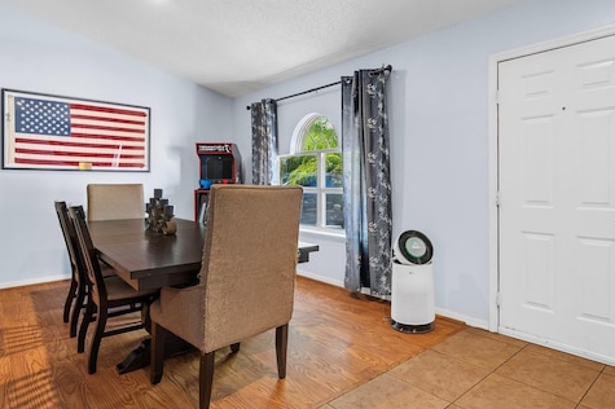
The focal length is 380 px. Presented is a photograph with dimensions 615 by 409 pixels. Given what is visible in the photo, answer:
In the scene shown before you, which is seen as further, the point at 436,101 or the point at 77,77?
the point at 77,77

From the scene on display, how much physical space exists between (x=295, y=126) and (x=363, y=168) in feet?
4.74

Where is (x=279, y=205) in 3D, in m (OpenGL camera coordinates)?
(-0.14, 0.00, -1.94)

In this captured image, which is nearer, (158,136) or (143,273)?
(143,273)

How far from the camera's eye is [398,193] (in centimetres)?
341

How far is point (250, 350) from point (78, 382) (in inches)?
37.3

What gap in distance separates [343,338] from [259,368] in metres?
0.68

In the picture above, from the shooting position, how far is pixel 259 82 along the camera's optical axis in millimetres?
5000

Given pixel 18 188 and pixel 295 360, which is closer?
pixel 295 360

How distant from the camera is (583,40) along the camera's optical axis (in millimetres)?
2181

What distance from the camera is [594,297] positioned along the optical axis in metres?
2.24

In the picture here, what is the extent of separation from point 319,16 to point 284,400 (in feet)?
9.34

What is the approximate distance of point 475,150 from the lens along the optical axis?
9.15ft

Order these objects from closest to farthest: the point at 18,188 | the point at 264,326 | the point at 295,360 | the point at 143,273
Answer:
1. the point at 143,273
2. the point at 264,326
3. the point at 295,360
4. the point at 18,188

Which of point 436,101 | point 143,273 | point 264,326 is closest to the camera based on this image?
point 143,273

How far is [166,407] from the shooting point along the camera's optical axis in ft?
6.57

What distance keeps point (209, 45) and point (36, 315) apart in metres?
2.99

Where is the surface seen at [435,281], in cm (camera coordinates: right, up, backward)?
(110, -65, -314)

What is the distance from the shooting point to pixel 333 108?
4151mm

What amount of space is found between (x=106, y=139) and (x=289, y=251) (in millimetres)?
3726

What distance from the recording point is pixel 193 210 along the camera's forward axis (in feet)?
18.3

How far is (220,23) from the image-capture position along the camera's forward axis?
3.62 m

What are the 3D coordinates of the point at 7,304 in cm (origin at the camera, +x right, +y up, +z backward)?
(-271, -90, -381)
